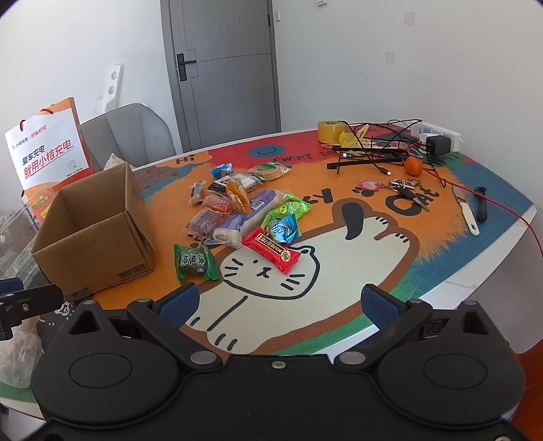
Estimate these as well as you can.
<question>From the camera, how far is pixel 109,69? Measure in millimeters.</question>
<answer>1332 millimeters</answer>
<question>What is the depth value of pixel 415,60? Measure in millimeters.</question>
<answer>647 millimeters</answer>
<question>What's the as-the-crow-flies distance from pixel 75,190 to pixel 415,60? Measure in millimeters.</question>
<answer>1028 millimeters</answer>
